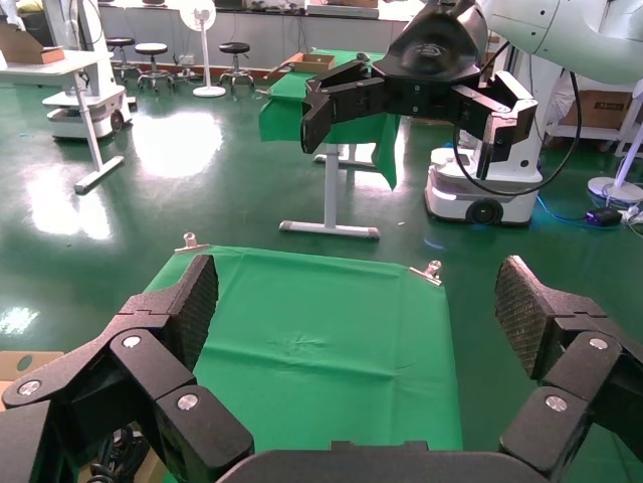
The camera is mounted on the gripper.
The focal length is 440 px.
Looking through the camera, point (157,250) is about 2.2 m away.
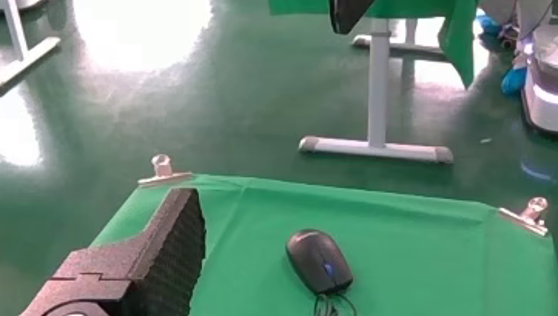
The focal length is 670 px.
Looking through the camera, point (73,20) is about 3.5 m away.
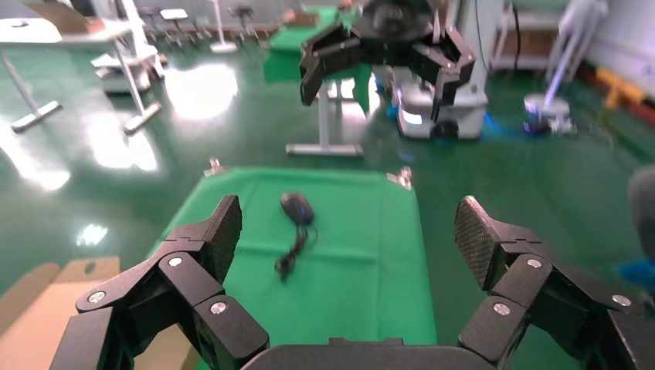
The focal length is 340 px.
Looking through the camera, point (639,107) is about 2.7 m away.
